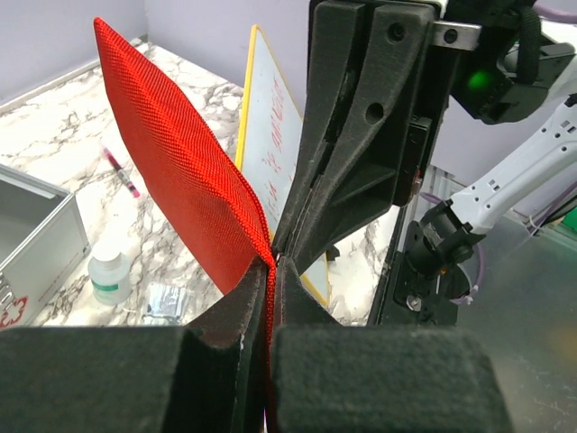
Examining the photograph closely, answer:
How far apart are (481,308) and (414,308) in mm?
145

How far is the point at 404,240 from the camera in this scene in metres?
0.68

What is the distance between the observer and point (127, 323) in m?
0.45

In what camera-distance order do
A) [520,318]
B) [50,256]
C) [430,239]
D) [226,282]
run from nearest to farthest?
[226,282] → [50,256] → [430,239] → [520,318]

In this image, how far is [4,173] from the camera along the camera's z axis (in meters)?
0.41

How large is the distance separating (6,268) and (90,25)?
598 mm

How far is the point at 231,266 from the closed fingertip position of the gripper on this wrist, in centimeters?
1.9

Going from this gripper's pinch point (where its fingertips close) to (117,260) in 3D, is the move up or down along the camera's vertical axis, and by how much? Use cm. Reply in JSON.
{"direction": "down", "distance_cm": 2.6}

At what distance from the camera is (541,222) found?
0.79 metres

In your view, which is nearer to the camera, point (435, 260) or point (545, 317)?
point (435, 260)

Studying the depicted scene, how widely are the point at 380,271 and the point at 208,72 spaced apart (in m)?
0.61

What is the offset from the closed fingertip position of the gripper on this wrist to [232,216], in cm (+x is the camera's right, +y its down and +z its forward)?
(-1.6, -2.1, -1.5)

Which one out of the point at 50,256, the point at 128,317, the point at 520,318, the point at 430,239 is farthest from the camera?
the point at 520,318

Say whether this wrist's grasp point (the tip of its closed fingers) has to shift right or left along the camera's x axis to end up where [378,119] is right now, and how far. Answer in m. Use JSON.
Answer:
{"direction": "right", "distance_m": 0.045}

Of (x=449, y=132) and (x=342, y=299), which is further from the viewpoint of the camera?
(x=449, y=132)

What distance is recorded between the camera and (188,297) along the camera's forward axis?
1.601 feet

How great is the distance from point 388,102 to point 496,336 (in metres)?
0.59

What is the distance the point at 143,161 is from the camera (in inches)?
6.17

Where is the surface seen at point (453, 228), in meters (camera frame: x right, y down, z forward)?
(0.240, 0.011, 0.520)

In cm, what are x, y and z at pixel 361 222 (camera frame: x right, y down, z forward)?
(3.7, 0.1, 19.0)

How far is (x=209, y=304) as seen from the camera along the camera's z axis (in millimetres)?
495

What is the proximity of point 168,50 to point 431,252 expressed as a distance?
0.79 metres

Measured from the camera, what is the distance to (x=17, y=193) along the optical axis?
16.43 inches

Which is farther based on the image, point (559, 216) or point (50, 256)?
point (559, 216)

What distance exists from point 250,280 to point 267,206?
10.43 inches

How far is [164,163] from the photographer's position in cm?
14.7

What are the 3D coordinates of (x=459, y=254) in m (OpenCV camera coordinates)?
(0.256, 0.052, 0.536)
